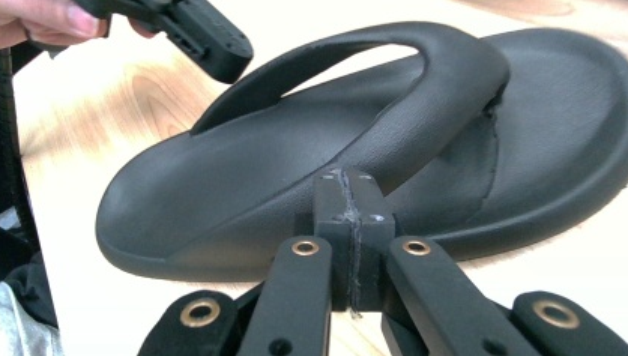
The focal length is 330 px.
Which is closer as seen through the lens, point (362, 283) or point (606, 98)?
point (362, 283)

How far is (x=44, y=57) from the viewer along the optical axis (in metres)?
0.37

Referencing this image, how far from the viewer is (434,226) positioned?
0.12 m

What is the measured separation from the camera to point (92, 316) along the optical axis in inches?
7.67

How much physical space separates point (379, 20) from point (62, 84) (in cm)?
32.2

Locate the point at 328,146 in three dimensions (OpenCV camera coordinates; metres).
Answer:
(0.007, -0.016, 0.162)

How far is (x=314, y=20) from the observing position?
0.25 m

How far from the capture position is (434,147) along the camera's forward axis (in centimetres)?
10.2

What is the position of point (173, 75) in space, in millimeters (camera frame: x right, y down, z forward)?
(-120, -87, 277)

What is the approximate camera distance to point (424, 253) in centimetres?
7.0

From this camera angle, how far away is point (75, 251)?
223 mm

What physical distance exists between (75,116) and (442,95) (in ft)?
1.07

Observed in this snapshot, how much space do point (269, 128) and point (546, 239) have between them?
14.0 cm

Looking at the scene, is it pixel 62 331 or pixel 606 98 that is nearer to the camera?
pixel 606 98

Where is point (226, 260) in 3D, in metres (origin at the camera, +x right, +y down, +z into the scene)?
(-0.040, 0.037, 0.147)

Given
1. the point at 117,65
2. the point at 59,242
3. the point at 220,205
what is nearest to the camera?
the point at 220,205

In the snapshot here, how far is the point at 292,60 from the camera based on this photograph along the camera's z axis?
16.8 cm

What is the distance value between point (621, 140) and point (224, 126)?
179 mm

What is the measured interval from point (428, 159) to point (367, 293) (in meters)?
0.05

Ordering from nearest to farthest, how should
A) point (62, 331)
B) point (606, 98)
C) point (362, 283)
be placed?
1. point (362, 283)
2. point (606, 98)
3. point (62, 331)

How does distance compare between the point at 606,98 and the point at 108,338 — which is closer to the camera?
the point at 606,98

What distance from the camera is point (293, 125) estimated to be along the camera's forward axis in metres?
0.17
